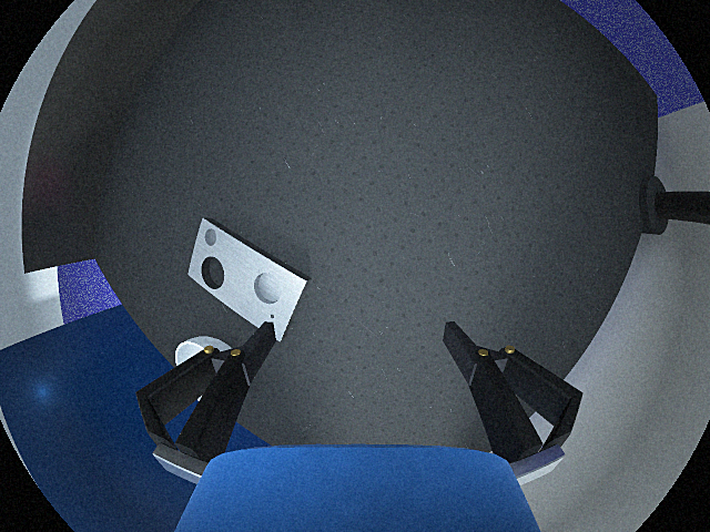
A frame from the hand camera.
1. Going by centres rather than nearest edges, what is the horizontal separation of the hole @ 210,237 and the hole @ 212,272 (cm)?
4.5
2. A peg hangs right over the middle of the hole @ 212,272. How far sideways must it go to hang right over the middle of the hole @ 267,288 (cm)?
8.5
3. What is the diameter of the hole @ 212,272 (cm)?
4.2
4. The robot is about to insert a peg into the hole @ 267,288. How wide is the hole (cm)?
3.6
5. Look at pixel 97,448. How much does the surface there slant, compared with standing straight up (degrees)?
0
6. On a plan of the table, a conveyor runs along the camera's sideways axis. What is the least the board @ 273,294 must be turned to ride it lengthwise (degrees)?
27
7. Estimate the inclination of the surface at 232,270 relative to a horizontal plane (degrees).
0
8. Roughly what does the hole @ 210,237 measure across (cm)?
2.1
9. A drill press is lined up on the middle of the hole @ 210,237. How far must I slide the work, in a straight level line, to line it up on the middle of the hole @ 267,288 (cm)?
10.1
